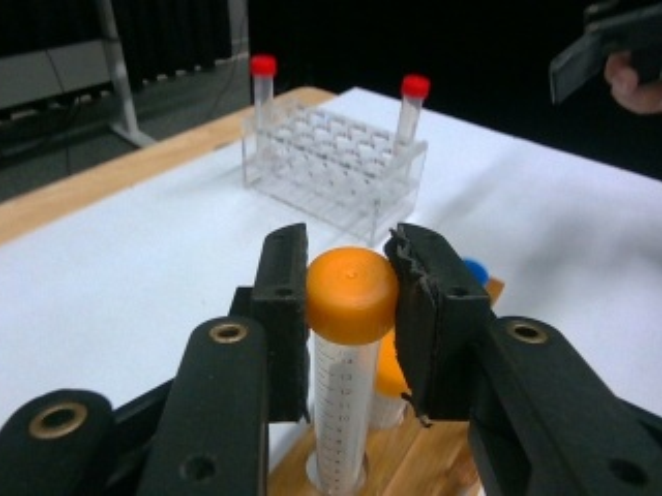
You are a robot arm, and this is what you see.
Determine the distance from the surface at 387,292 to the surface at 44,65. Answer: 71.2 in.
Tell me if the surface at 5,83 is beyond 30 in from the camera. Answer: Yes.
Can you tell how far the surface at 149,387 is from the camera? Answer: 10.6 in.
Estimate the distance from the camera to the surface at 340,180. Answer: 15.2 in.
